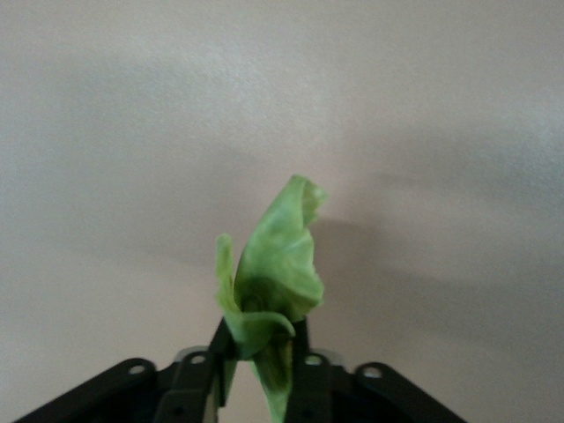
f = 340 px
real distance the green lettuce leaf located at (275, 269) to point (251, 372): 158 mm
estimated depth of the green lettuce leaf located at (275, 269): 144 mm
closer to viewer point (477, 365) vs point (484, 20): Point (484, 20)
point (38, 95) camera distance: 244 mm
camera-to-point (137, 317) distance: 276 mm
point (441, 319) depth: 220 mm
